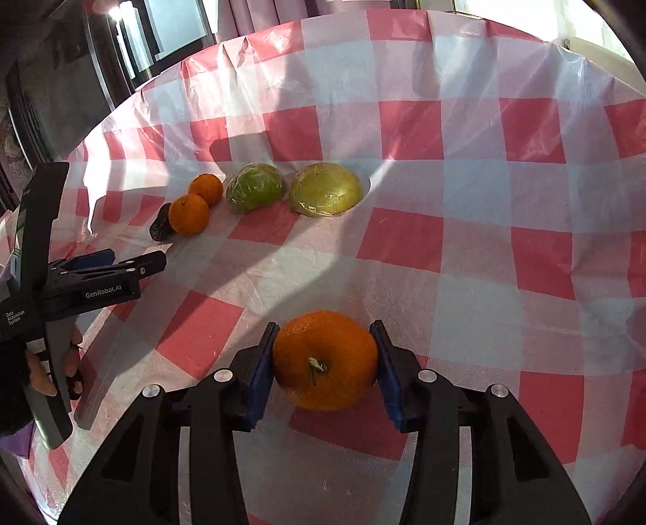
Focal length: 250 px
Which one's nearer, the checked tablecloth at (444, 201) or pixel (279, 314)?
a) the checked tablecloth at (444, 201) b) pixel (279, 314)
b) pixel (279, 314)
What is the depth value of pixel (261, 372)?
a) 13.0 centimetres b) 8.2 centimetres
b) 8.2 centimetres
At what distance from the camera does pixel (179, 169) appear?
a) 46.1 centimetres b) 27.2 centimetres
b) 27.2 centimetres
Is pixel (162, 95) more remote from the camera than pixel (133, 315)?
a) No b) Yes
b) Yes
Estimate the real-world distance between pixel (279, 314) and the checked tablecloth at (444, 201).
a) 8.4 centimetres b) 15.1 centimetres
b) 15.1 centimetres
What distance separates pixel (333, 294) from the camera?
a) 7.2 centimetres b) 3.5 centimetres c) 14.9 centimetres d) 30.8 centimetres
c) 14.9 centimetres
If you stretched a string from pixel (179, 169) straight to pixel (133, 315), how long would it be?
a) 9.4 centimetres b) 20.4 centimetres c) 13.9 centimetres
b) 20.4 centimetres
